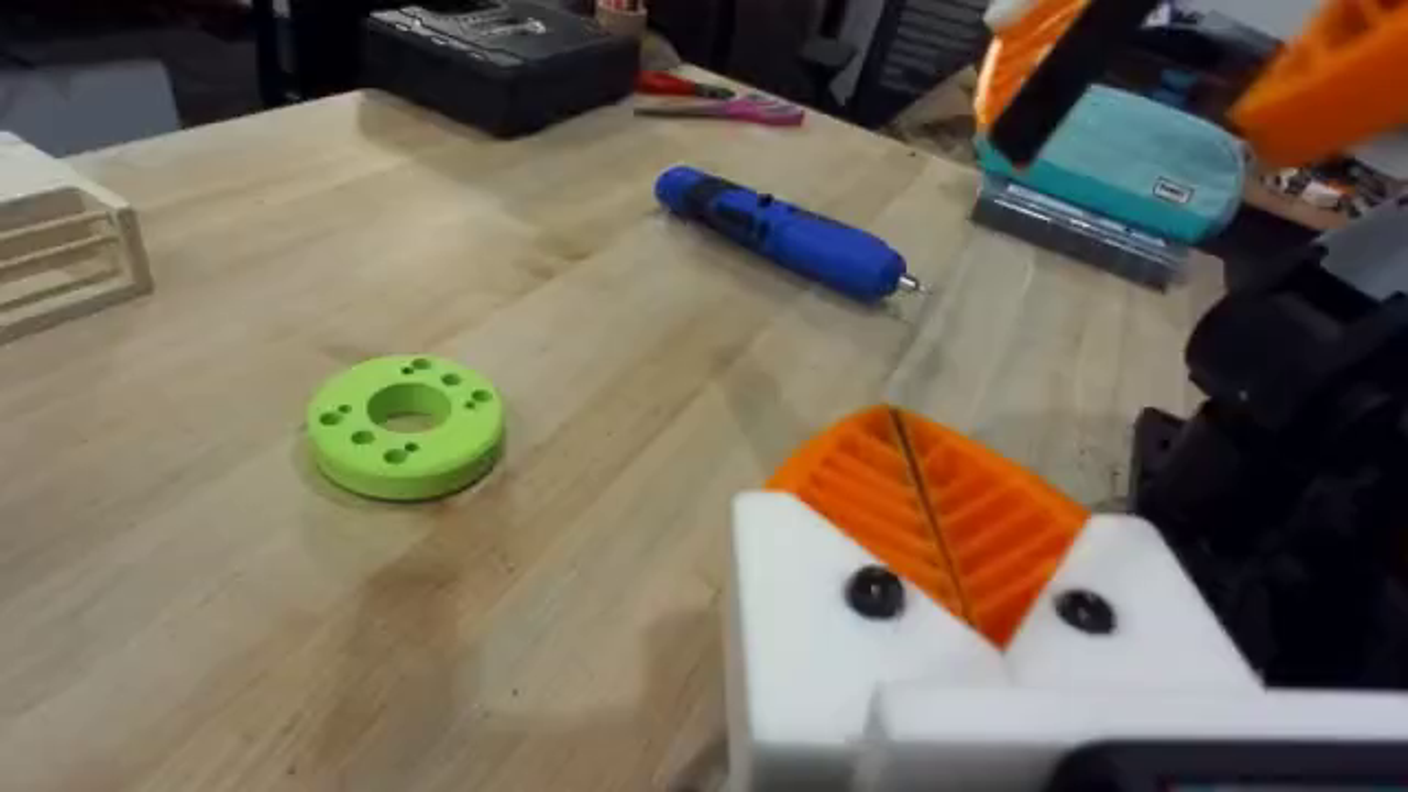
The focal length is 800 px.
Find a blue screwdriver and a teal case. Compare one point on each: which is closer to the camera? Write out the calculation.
Blue screwdriver: at (784, 227), depth ≈ 59.4 cm
Teal case: at (1145, 163), depth ≈ 73.9 cm
Depths: 59.4 < 73.9
Closer: blue screwdriver
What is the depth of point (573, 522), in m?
0.374
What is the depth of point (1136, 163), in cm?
74.0
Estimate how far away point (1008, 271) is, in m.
0.702
